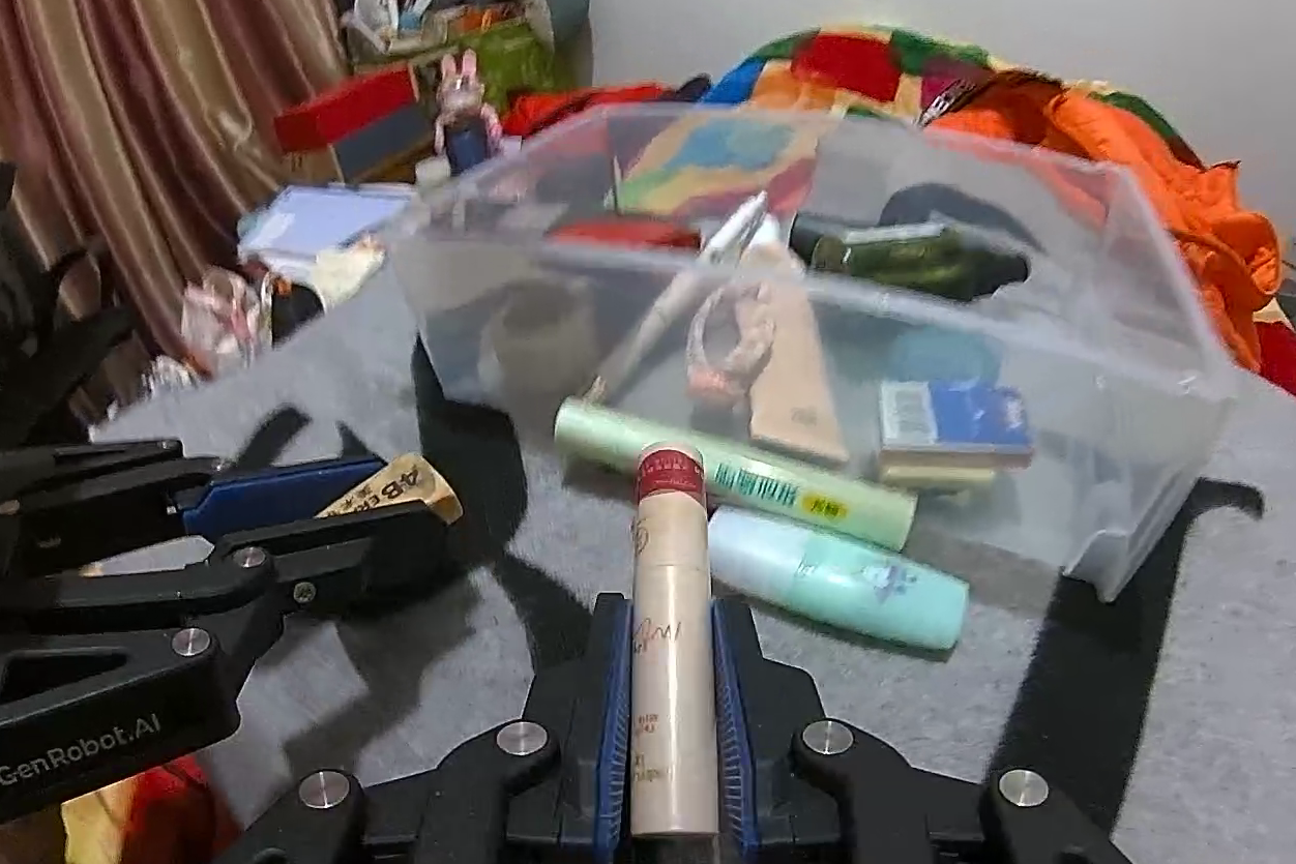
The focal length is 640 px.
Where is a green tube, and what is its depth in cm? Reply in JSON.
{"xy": [591, 432], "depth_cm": 18.5}
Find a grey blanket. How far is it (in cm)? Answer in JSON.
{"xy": [1149, 684], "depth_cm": 12.9}
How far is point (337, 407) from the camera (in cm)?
24.5
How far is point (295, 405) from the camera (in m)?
0.253
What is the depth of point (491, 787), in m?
0.068
